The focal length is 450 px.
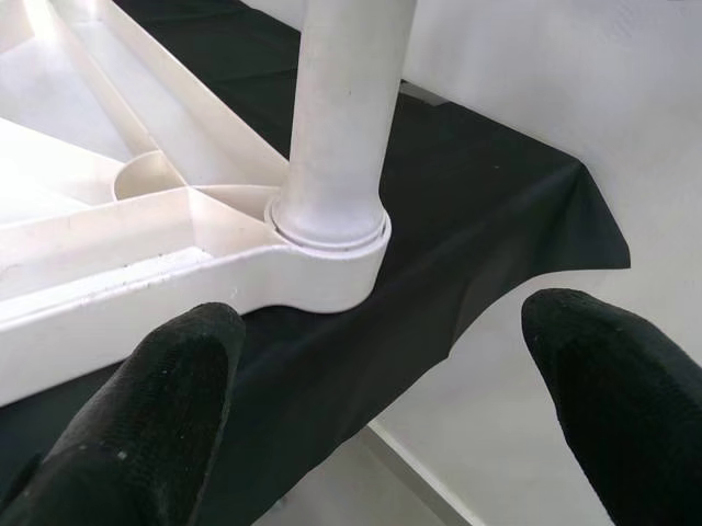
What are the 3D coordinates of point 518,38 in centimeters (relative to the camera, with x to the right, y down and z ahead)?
(15.3, -21.0, 41.5)

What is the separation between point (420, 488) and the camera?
2.752 feet

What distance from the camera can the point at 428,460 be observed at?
805mm

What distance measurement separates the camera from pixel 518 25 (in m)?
0.410

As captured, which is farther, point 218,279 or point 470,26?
point 470,26

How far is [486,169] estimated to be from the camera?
1.202 feet

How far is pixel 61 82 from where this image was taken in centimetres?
33.7

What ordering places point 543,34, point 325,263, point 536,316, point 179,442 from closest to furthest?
point 179,442 → point 536,316 → point 325,263 → point 543,34

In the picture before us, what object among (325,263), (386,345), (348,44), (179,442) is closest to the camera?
(179,442)

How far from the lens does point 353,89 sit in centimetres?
16.0

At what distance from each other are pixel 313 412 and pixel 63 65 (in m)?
0.345

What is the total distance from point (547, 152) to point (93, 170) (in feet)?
1.211

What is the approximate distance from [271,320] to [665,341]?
156mm

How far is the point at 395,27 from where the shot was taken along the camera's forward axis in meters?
0.152

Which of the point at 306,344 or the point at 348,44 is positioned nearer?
the point at 348,44

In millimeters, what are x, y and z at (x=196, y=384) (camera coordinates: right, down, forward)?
(-26, 20, 73)

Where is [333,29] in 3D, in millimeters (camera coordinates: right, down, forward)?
(-7, -79, 150)

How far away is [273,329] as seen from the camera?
0.648 feet

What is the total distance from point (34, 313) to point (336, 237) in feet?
0.352

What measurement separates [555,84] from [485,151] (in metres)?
0.097

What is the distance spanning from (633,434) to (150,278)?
14.3cm

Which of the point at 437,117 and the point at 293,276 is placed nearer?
the point at 293,276

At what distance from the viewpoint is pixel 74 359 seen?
146 mm
